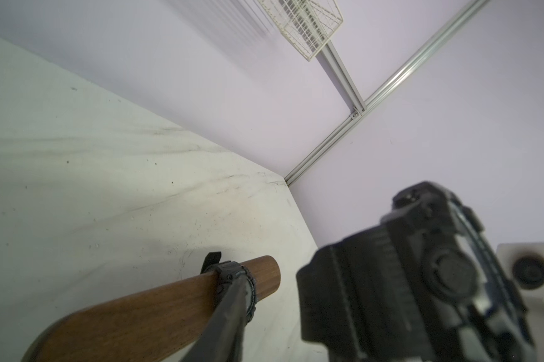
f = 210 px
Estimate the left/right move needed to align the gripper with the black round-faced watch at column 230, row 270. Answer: Left by 6.2 cm
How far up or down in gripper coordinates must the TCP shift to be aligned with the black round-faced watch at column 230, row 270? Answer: Down by 10.7 cm
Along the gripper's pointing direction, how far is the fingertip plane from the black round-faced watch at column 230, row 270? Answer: 9.9 cm
